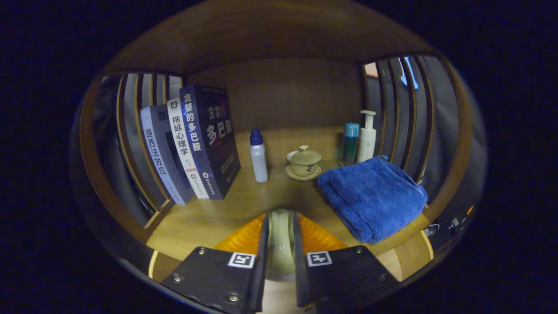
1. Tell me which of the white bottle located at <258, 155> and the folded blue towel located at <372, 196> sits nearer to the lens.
folded blue towel
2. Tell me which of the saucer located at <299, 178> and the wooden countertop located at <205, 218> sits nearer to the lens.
wooden countertop
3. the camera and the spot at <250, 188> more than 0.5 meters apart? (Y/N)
N
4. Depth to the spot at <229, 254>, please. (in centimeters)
6
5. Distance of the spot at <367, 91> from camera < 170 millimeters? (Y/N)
N
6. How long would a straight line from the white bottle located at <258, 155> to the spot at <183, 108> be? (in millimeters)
199
